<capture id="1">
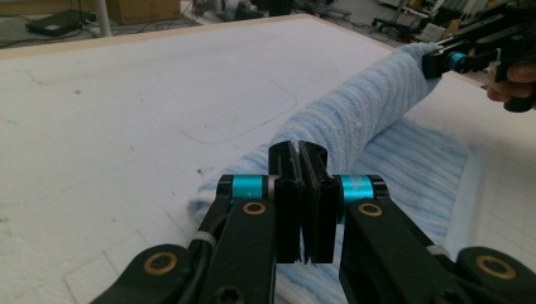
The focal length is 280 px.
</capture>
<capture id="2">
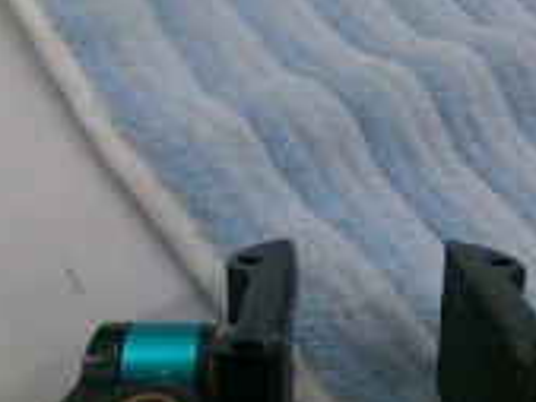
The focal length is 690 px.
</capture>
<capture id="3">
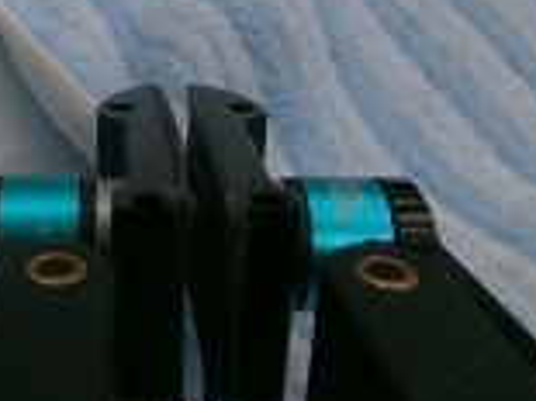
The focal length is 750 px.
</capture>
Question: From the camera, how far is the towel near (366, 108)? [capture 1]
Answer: Around 20.7 cm.

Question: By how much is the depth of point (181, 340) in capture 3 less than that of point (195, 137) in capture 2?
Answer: 4.1 cm.

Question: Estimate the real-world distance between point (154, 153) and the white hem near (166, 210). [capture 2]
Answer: Around 1.2 cm.

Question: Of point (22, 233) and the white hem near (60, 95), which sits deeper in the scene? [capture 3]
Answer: The white hem near (60, 95).

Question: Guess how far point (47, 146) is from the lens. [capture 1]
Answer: Around 20.1 cm.

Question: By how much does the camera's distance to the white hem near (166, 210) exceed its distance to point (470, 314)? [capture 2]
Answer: Around 3.8 cm.

